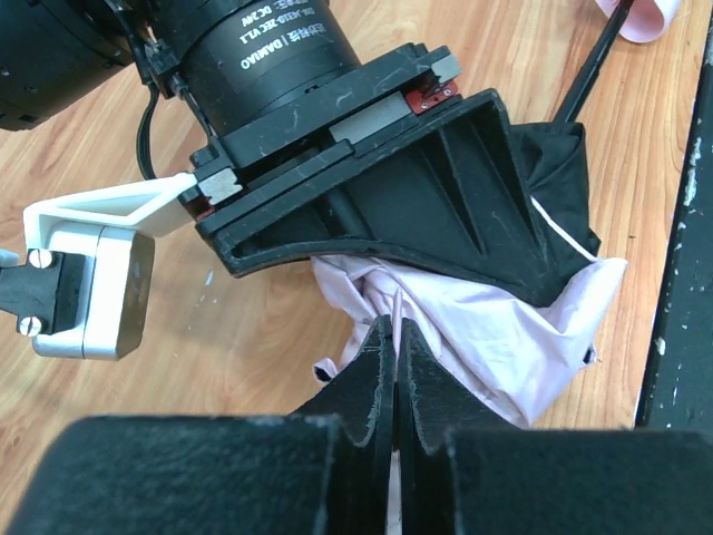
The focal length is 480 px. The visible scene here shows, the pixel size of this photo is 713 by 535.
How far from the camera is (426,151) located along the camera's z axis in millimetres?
154

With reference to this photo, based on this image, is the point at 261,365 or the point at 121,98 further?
the point at 121,98

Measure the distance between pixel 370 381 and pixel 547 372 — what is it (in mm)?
83

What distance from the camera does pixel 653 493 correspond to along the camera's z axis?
0.03m

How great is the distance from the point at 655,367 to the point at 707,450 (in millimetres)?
189

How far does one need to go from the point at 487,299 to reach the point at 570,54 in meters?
0.18

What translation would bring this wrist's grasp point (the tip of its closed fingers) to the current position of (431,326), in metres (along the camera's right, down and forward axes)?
(0.012, 0.000, 0.006)

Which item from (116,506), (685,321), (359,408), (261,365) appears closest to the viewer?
(116,506)

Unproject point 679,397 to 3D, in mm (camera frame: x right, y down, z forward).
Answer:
(130, 52, 181)

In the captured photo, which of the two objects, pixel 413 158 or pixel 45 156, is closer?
pixel 413 158

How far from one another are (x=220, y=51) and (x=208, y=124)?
2.6 centimetres

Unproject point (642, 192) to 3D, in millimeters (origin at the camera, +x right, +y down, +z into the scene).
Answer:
(137, -36, 219)

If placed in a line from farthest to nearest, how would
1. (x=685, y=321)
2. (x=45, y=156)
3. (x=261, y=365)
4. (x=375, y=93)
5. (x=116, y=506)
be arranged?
(x=45, y=156) → (x=261, y=365) → (x=685, y=321) → (x=375, y=93) → (x=116, y=506)

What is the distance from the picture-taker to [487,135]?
0.517 feet

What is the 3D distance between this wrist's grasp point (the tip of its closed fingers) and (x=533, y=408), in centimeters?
5.2

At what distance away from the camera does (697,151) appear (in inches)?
8.60

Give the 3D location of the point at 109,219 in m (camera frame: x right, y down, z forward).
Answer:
(-0.070, -0.014, 0.144)

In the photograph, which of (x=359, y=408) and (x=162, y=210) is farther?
(x=162, y=210)

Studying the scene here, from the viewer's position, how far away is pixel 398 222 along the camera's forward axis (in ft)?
0.51

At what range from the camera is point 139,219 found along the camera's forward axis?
0.14 meters

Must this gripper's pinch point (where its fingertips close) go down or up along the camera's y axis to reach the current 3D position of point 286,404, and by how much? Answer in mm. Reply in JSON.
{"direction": "down", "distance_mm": 43}

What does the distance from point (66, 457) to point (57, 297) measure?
0.382ft

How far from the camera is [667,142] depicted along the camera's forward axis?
0.739 feet

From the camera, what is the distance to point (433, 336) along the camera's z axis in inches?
6.05

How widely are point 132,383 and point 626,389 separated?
0.749ft

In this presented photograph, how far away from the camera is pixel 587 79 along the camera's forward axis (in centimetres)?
24.9

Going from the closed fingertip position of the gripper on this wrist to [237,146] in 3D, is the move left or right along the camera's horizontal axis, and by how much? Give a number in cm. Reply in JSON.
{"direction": "left", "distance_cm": 4.5}
